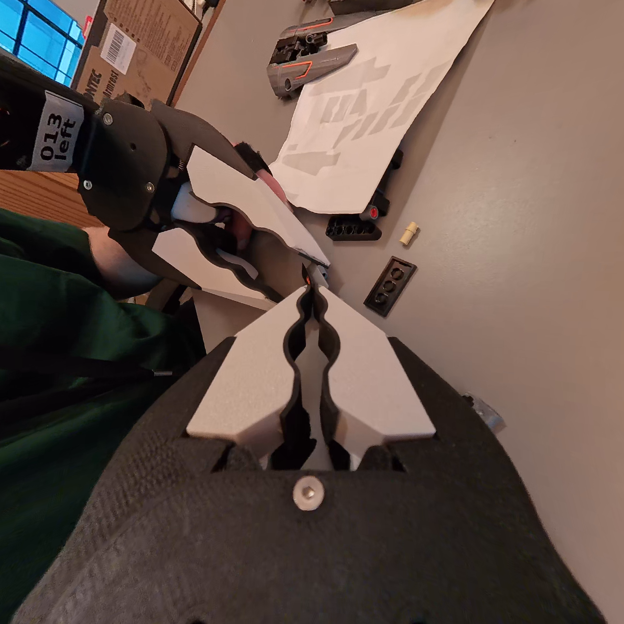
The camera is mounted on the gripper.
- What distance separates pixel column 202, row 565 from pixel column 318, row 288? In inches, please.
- They're about 4.0 inches apart.
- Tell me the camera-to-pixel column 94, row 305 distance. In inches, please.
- Looks like 10.2 inches.
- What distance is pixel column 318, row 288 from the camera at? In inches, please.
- 5.0 inches from the camera.
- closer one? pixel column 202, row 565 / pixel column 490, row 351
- That's pixel column 202, row 565.
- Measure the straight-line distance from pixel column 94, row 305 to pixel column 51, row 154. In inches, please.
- Around 6.3 inches.
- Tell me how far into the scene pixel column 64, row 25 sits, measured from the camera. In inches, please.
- It's 151.8 inches away.
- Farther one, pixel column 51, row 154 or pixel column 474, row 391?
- Pixel column 51, row 154 lies farther out.
